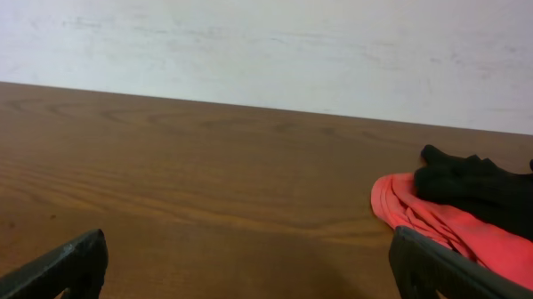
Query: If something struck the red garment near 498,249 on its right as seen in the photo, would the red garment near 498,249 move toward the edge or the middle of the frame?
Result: the middle
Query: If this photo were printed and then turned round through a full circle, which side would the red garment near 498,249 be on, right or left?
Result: right
